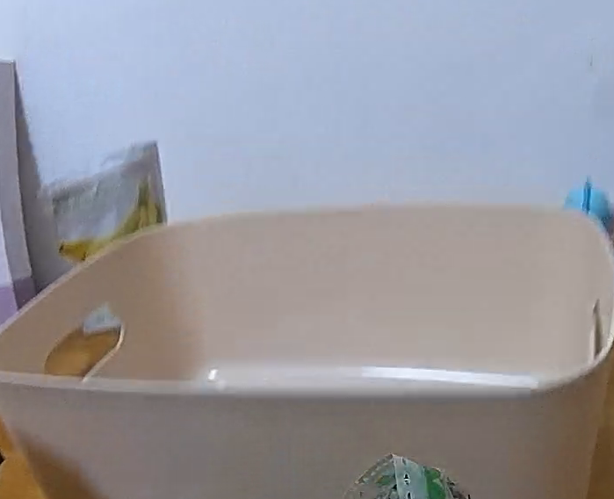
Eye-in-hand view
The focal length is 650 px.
How far off is the bin seen at 345,446 from whoever took this picture (inches)? No need to be exact. Answer: 8
I'm trying to figure out if pixel 460,212 or pixel 234,376 is closer to the camera. Which? Answer: pixel 460,212
Compute the depth of pixel 507,170 in camera coordinates. (in inches) No need to be exact. Answer: 27
Estimate the true distance between pixel 91,184 and the bin seen at 345,446. (in inches) No need to be exact. Answer: 17
Which has more distance from the camera: pixel 91,184 or pixel 342,300? Answer: pixel 91,184
distance from camera to pixel 95,182 (inches)? No need to be exact. Answer: 23
How far is pixel 460,212 away from pixel 95,182 (inches)? No need to be exact. Answer: 14
For this image, determine the depth of pixel 548,262. (in inches) No need to be exact. Answer: 14
